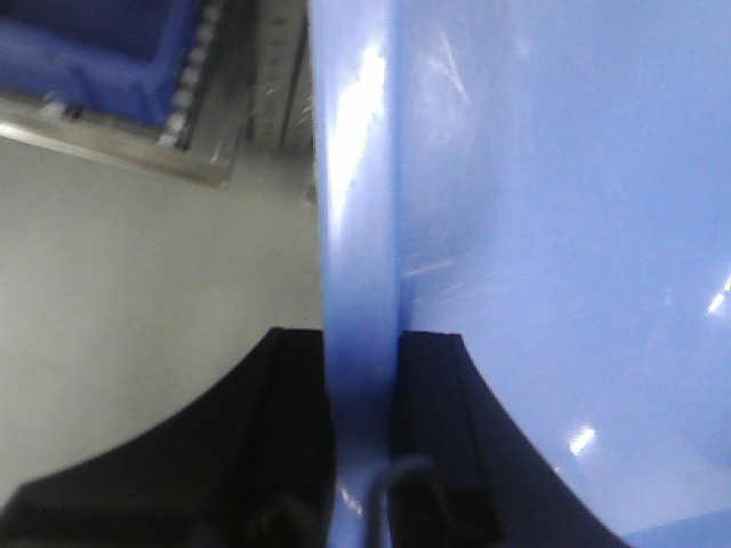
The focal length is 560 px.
Which one's further back, the point at x=146, y=386 or the point at x=512, y=88? Answer in a sentence. That would be the point at x=146, y=386.
Can you tell how far the point at x=464, y=327 is from the camera? Use inches. Tell me briefly. Approximately 6.7 inches.
What's the depth to the point at x=364, y=109? Use inches. Answer in a sentence. The camera is 3.4 inches from the point at x=364, y=109.
What's the distance to the point at x=657, y=148 from the camera position? Use inches. Tell me briefly. Somewhere near 6.6 inches.
Which of the point at x=647, y=266 and the point at x=194, y=333 is the camera farther from? Answer in a sentence. The point at x=194, y=333 is further away.
How far is it from the point at x=464, y=327 over to the point at x=364, y=109? Use inches. Tell me briefly. About 3.9 inches.
what's the real distance the point at x=512, y=88 to the point at x=647, y=266
Use inches. Answer in a sentence. It's about 2.8 inches.
